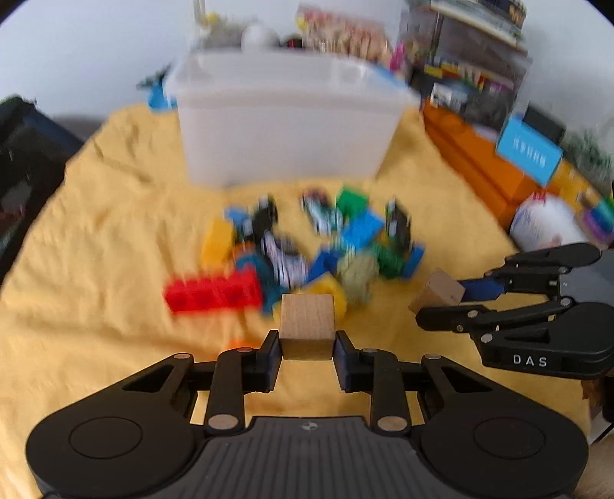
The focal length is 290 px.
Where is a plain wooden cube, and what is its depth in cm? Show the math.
Position in the image: (306, 326)
Opposite edges: (306, 360), (307, 293)
Apparent size = sqrt((307 - 306)^2 + (360 - 293)^2) = 67 px
Actual size: about 3.4 cm
Depth = focal length * actual size / apparent size = 290 * 3.4 / 67 = 14.7 cm
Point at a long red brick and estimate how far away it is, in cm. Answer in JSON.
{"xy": [213, 294], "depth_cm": 19.1}
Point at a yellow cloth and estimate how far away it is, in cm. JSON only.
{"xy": [96, 269], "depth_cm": 20.5}
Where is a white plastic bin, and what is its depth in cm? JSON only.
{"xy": [284, 127], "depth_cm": 24.9}
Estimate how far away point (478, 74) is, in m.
0.454
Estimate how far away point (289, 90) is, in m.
0.207
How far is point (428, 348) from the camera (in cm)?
20.7
